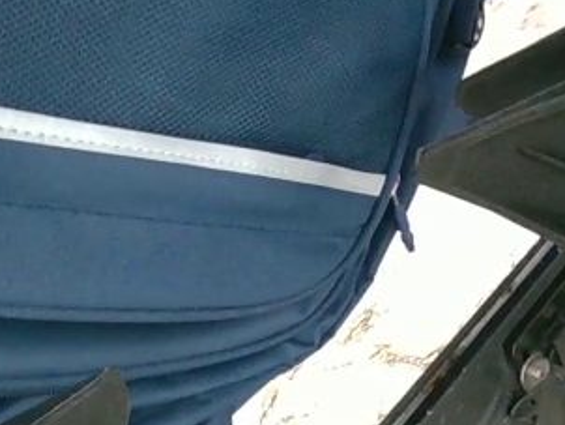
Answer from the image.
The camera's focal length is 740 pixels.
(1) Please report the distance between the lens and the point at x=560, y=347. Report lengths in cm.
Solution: 49
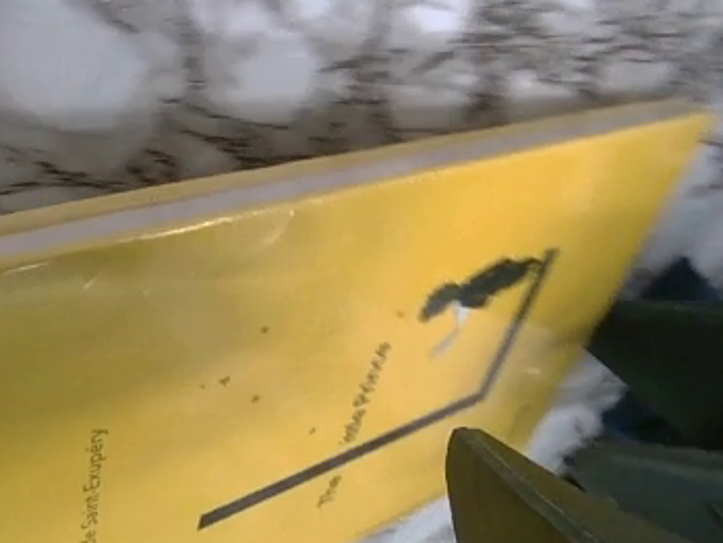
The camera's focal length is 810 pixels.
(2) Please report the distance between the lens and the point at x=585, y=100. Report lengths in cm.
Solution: 24
